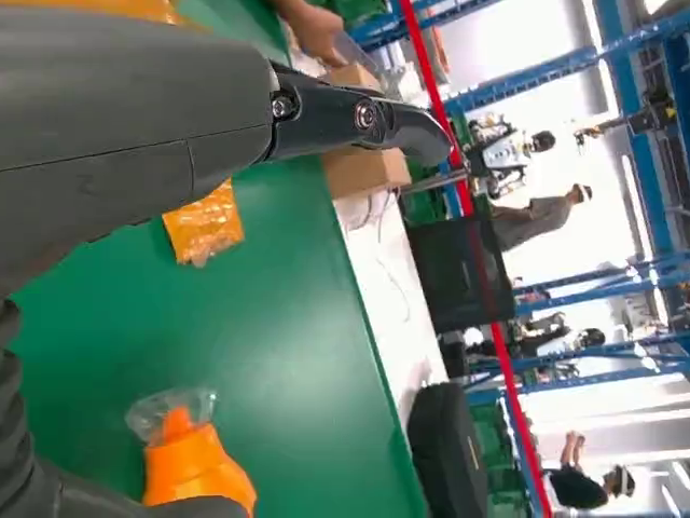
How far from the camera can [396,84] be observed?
96.1 centimetres

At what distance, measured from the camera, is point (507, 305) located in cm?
165.5

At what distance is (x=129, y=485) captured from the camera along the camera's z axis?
320mm

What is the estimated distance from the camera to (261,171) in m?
0.630
